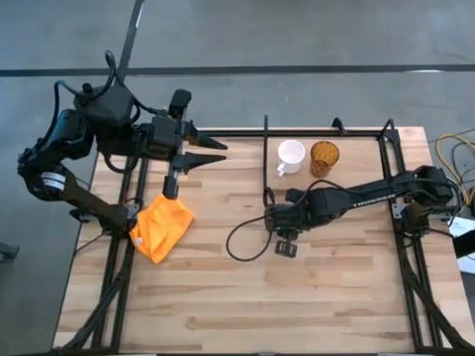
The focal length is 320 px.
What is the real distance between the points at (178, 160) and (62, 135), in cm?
17.6
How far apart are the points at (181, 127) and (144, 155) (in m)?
0.078
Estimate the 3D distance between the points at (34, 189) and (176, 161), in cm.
35.2
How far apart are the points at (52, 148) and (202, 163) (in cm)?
24.0
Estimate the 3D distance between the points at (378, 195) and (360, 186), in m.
0.041
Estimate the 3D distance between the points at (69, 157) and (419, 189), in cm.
65.0
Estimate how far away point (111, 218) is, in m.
0.881
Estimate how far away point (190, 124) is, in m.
0.527
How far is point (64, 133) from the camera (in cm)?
48.8
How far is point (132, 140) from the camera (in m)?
0.507
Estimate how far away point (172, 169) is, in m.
0.532
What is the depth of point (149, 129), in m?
0.507
